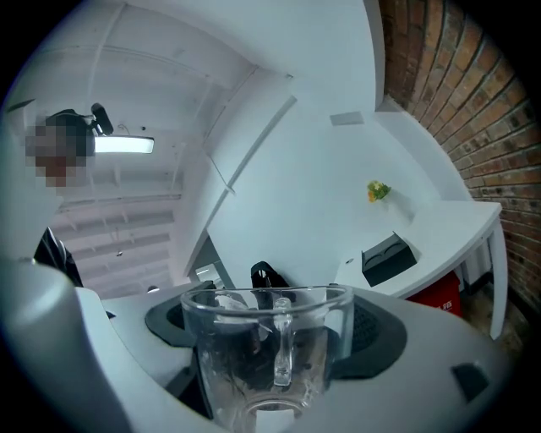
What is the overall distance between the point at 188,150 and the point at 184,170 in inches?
22.24

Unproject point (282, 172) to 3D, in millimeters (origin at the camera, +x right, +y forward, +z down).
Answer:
(109, 1119, -417)

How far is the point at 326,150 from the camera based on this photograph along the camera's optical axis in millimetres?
872

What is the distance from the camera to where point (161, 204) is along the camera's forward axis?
2.634 m

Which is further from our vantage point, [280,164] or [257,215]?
[257,215]

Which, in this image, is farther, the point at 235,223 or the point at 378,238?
the point at 235,223

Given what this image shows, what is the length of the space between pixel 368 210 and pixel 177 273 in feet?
19.709

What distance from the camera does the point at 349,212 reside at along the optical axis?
2.751 ft

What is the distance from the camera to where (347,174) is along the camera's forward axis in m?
0.812

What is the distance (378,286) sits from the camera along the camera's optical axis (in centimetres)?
38.1

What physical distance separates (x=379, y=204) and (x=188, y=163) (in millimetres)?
2935

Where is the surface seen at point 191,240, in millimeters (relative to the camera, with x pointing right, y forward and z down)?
(-1717, 2494, 489)

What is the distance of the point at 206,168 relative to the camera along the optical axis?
1.787 m

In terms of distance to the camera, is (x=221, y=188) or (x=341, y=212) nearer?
(x=341, y=212)

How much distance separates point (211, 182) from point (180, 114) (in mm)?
1099

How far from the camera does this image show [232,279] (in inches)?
71.16

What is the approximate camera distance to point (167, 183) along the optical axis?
2.194 metres
